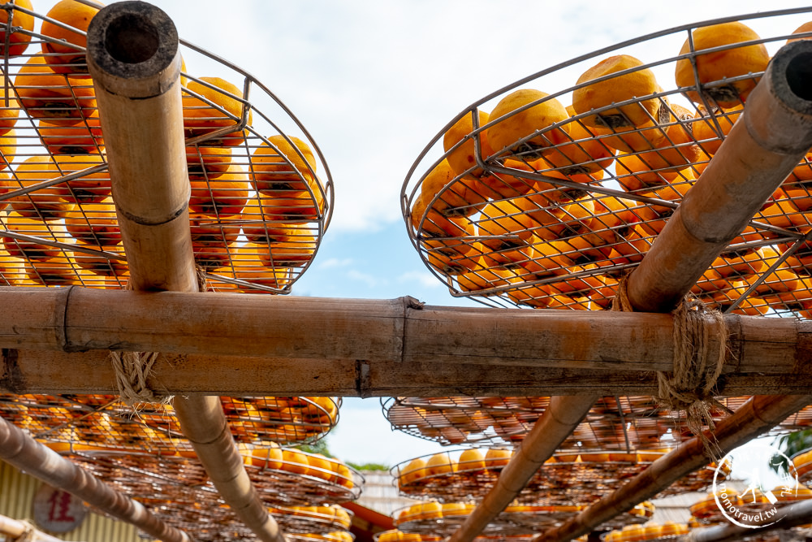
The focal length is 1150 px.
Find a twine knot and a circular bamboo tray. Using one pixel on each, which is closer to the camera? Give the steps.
Twine knot: at (691, 362), depth ≈ 158.1 cm
Circular bamboo tray: at (540, 487), depth ≈ 309.6 cm
Compare the depths: 158.1 < 309.6
Closer: twine knot
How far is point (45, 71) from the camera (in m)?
1.572
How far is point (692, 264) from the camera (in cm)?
151.9
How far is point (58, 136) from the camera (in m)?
1.603
